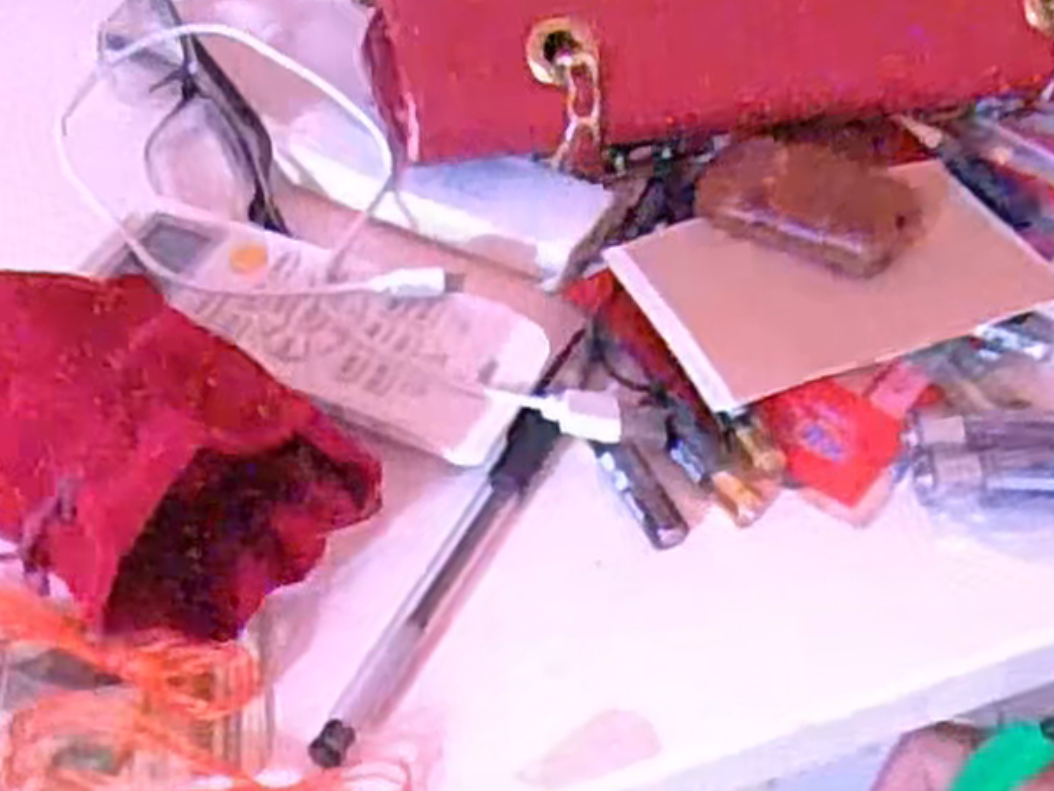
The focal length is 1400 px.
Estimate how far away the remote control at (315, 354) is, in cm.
36.9
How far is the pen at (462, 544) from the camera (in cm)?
33.4
